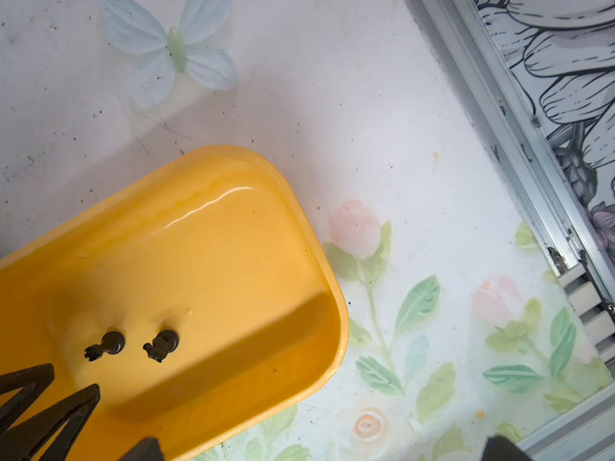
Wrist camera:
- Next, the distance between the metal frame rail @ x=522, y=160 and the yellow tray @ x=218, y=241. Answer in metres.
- 0.26 metres
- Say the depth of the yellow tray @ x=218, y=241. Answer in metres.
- 0.27 metres
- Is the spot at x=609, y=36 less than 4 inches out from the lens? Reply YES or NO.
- NO
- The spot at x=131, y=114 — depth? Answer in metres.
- 0.28 metres
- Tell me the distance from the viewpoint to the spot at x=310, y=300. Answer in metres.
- 0.27 metres
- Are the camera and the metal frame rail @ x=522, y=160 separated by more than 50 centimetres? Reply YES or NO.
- NO
